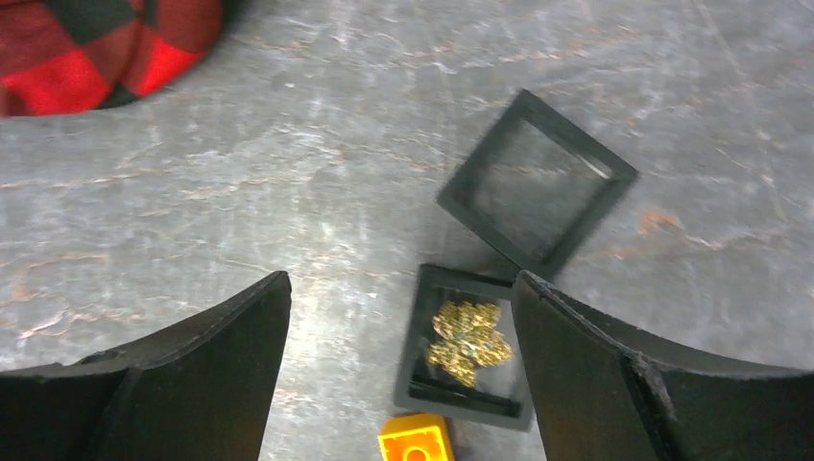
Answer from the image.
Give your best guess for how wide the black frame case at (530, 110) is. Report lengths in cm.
7.1 centimeters
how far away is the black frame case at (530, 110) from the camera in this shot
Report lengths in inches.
8.2 inches
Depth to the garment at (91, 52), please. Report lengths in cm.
22.4 centimeters
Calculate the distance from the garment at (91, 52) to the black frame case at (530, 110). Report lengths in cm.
23.7 centimeters
